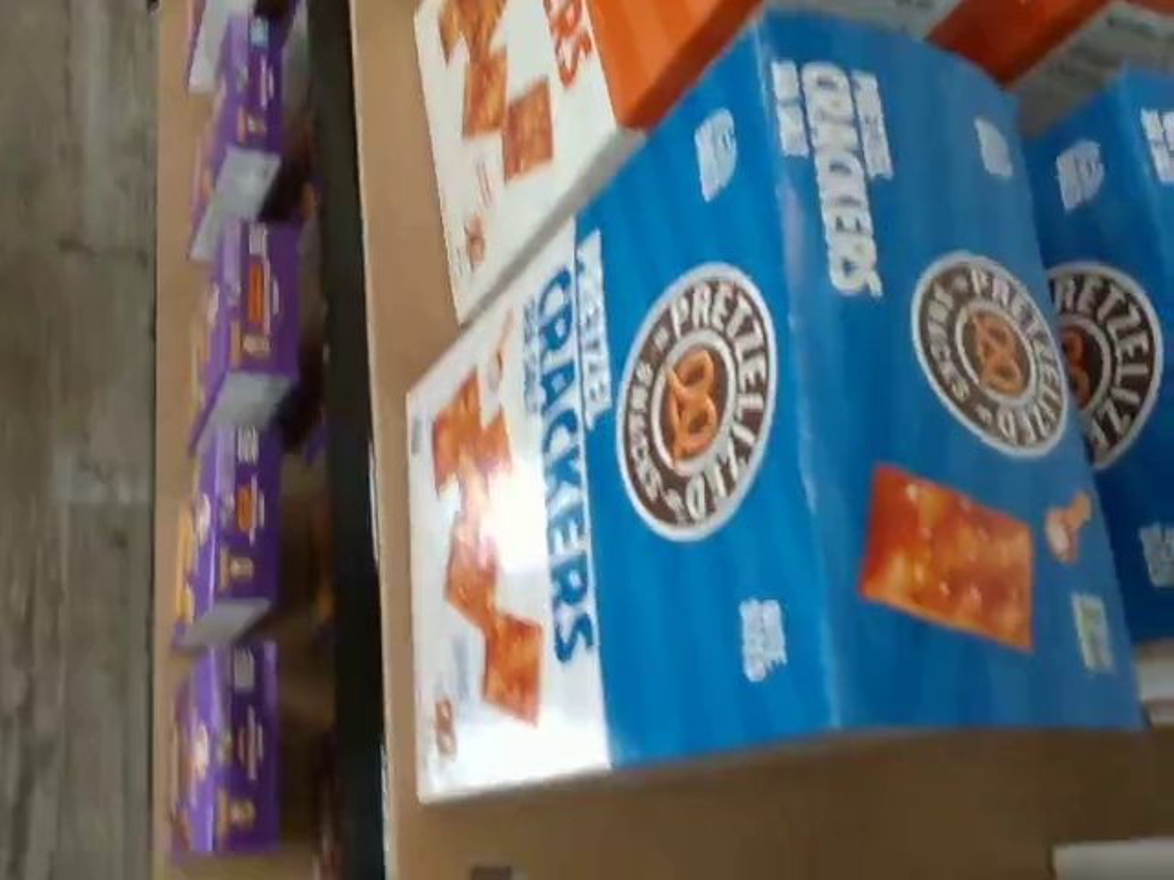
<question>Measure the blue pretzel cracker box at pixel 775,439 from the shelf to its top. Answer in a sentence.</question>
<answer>It stands 22.0 centimeters high.</answer>
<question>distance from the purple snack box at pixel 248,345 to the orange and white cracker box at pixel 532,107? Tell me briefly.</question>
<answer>56.0 centimeters or so.</answer>
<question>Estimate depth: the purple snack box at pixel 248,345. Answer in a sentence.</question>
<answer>It's about 85.6 centimeters away.</answer>
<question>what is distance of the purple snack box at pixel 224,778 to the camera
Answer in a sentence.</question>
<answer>The camera is 75.0 centimeters from the purple snack box at pixel 224,778.</answer>
